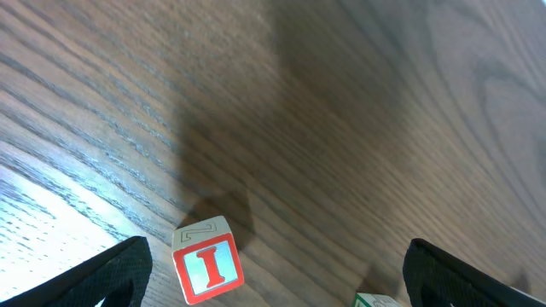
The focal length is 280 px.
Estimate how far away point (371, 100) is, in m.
0.20
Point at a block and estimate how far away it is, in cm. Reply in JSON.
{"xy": [206, 256], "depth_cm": 13.6}
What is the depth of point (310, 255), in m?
0.19
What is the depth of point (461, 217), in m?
0.24
